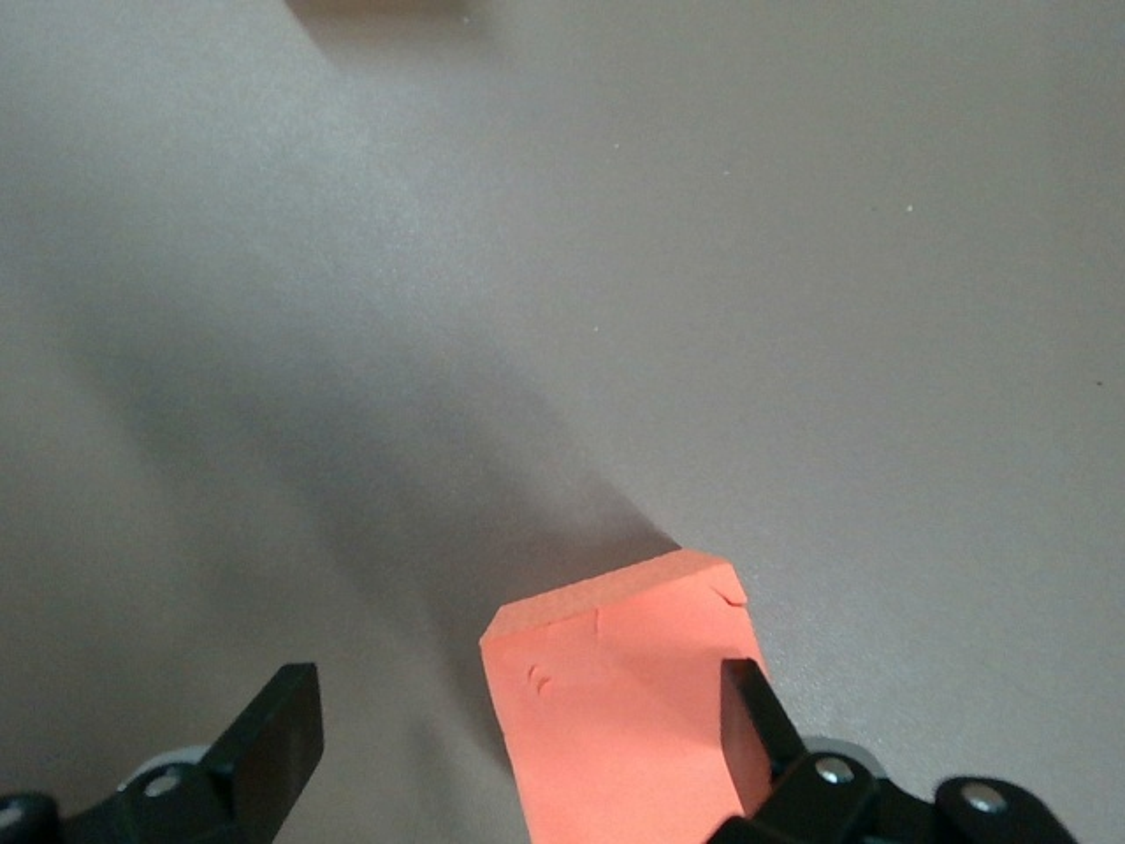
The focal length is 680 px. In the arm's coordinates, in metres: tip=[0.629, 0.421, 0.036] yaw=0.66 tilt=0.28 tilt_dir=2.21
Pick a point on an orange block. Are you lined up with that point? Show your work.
Orange block: pixel (603, 663)
Where the gripper would land: (521, 672)
Error right in the picture ≈ 0.019 m
Error up in the picture ≈ 0.004 m
Picture right, in the arm's axes = (cos(yaw), sin(yaw)) = (cos(0.66), sin(0.66)) = (0.790, 0.613)
Picture up, in the arm's axes = (-sin(yaw), cos(yaw)) = (-0.613, 0.790)
Move = error right * picture right + error up * picture up = 0.019 * (0.790, 0.613) + 0.004 * (-0.613, 0.790) = (0.013, 0.015) m
New position = tip + move = (0.629, 0.421) + (0.013, 0.015) = (0.642, 0.436) m
Length of the move = sqrt(0.013^2 + 0.015^2) = 0.01985 m
Lined up (within 0.02 m)? 0.01985 < 0.02, so yes
